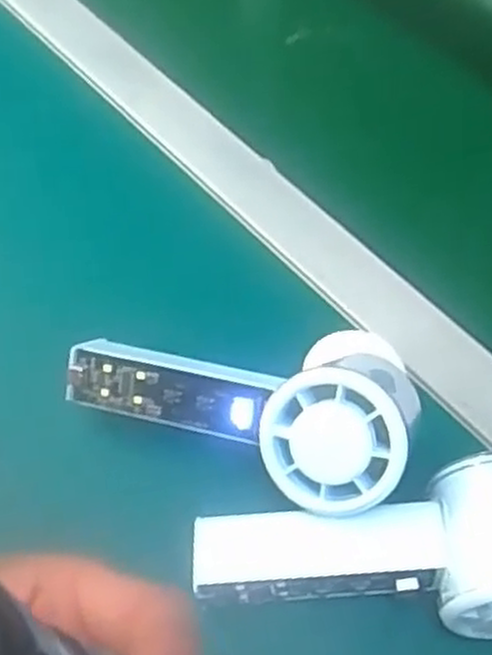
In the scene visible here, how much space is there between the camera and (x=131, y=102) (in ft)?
1.657

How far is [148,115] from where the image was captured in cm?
50.2

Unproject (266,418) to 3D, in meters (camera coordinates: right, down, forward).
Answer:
(0.008, 0.036, 0.313)

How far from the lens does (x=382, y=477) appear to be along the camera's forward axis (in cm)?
30.2

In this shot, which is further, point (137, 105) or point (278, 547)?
point (137, 105)

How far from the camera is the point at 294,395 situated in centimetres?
30.8

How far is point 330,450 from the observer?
30.5 cm

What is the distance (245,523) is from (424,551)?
0.072 m

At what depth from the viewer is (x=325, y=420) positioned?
30.5cm

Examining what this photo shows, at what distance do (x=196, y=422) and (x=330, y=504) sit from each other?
0.069 metres

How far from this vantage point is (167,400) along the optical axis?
0.345 m

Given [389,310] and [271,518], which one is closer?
[271,518]

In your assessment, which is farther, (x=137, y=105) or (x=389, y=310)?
(x=137, y=105)

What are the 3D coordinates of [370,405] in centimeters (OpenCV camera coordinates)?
(4.8, 3.0, 30.2)

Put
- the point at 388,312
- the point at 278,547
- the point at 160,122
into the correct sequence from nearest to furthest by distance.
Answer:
the point at 278,547, the point at 388,312, the point at 160,122

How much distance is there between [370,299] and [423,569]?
0.553 ft

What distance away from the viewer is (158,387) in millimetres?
345

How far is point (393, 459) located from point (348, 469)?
0.018 meters

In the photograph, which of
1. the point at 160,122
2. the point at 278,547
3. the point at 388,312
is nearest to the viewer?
the point at 278,547

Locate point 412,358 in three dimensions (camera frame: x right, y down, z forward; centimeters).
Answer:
(8.5, 1.6, 39.9)

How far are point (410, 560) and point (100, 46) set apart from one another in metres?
0.407

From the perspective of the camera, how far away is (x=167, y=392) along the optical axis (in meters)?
0.344
